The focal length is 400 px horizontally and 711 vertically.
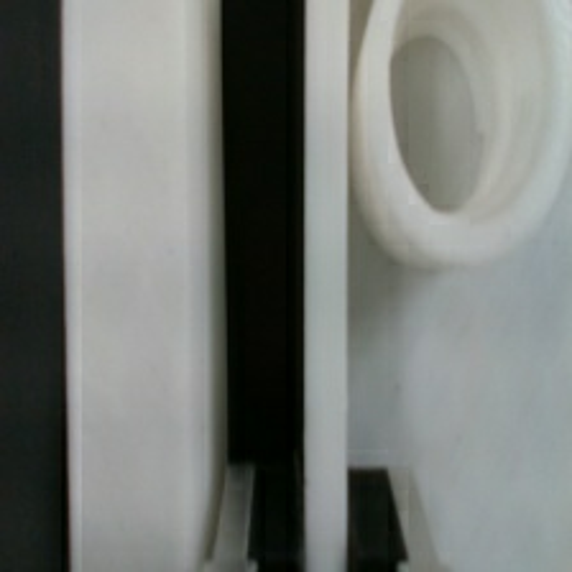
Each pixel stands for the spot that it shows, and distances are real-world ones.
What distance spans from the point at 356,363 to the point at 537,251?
36 millimetres

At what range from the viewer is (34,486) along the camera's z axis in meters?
0.10

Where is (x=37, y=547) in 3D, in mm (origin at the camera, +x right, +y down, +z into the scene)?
(-61, 36, 98)

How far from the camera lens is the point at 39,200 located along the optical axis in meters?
0.10

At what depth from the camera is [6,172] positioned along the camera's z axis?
0.313ft

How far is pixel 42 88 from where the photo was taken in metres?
0.10

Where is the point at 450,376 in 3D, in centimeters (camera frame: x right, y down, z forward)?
(3.1, 1.0, 7.9)

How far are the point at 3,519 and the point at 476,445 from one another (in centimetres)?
10.8

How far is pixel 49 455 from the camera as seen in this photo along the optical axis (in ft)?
0.32

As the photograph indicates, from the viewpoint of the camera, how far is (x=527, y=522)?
0.255 feet

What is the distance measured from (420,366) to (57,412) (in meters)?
0.08

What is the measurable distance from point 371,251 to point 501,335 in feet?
0.09

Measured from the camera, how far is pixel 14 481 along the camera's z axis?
98 millimetres

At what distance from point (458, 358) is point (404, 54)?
3.5cm

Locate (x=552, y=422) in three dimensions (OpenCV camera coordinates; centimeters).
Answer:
(5.1, 1.5, 7.8)

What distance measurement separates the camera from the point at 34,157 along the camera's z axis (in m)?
0.10

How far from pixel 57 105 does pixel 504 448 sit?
106mm

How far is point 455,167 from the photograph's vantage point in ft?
0.26
